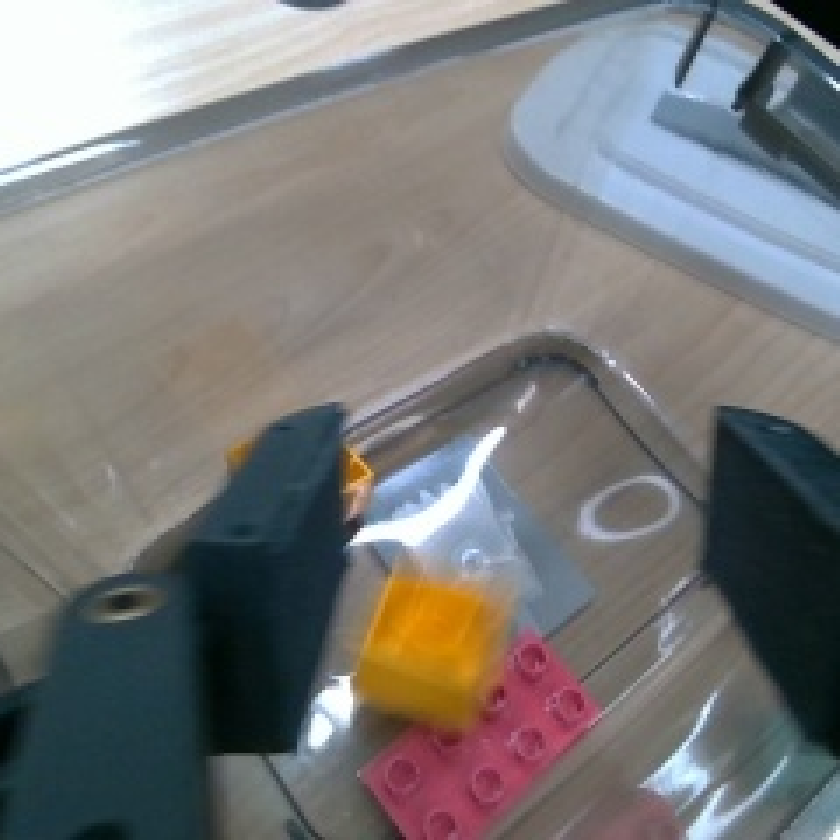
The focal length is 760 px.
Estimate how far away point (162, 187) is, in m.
0.15
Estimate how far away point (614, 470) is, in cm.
27.5
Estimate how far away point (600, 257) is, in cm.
32.9
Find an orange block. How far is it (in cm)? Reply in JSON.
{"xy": [428, 673], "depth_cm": 19.6}
